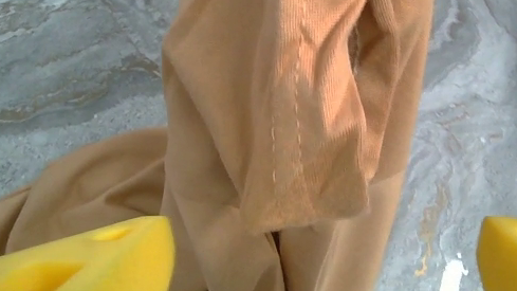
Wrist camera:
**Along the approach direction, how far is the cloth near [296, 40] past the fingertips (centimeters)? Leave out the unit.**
0.6

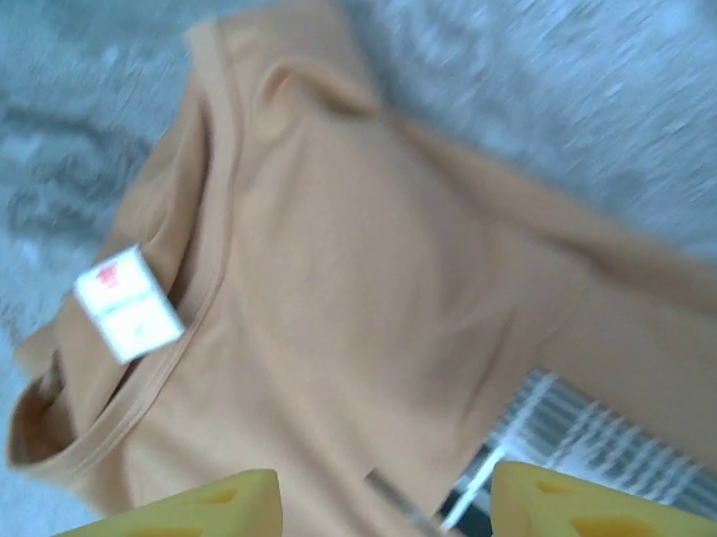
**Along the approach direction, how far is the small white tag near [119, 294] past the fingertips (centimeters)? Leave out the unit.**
9.3

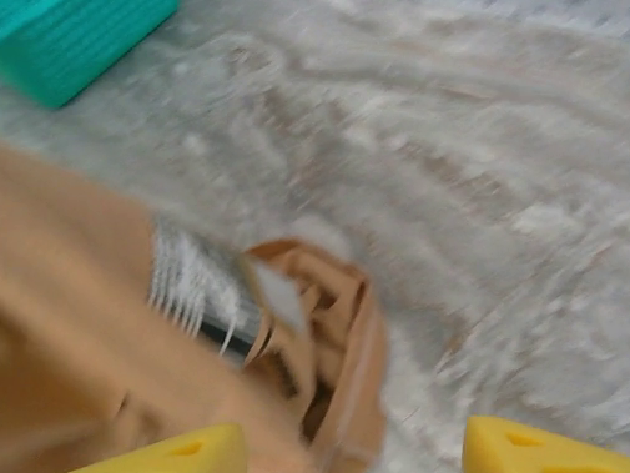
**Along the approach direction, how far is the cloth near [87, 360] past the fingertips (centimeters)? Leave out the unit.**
7.2

